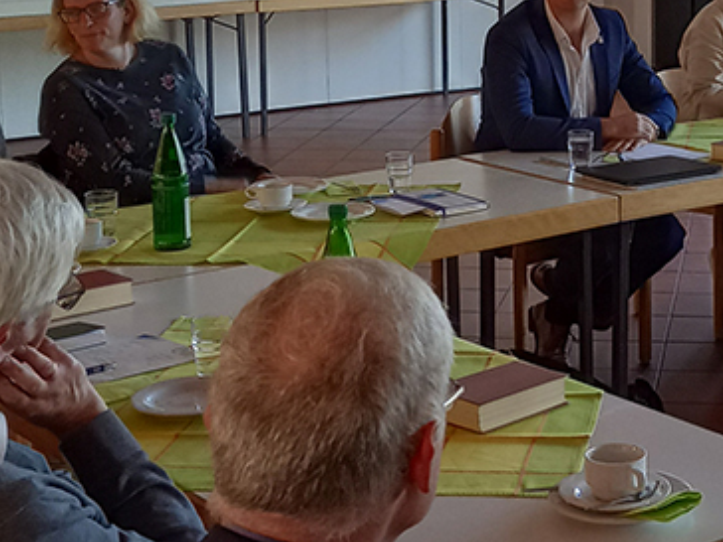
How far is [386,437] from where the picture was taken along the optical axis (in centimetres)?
159

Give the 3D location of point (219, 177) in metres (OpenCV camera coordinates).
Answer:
(-0.39, -0.26, 5.24)

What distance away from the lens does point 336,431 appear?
158 centimetres

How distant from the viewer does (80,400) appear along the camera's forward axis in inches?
90.3

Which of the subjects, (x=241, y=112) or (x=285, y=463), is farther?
(x=241, y=112)

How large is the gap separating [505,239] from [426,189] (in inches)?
15.4

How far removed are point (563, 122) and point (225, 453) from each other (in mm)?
3522

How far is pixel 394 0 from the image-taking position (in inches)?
379

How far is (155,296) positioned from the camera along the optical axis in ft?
11.7

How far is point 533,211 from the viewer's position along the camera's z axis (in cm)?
406

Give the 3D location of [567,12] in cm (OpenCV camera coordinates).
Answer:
(60, -76, 530)

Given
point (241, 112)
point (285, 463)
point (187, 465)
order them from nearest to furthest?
point (285, 463) → point (187, 465) → point (241, 112)

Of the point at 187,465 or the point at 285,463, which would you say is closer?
the point at 285,463

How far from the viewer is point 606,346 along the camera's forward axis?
221 inches

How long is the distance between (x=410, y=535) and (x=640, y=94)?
3.35 meters

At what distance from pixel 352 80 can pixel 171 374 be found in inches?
307

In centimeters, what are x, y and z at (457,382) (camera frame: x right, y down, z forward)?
(15, 17, 278)

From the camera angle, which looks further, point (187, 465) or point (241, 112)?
point (241, 112)

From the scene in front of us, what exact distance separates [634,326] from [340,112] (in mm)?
4786

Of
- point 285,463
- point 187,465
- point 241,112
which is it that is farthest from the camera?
point 241,112

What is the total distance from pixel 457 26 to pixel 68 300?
310 inches

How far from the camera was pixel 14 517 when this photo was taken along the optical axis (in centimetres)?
194

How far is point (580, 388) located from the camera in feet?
9.26
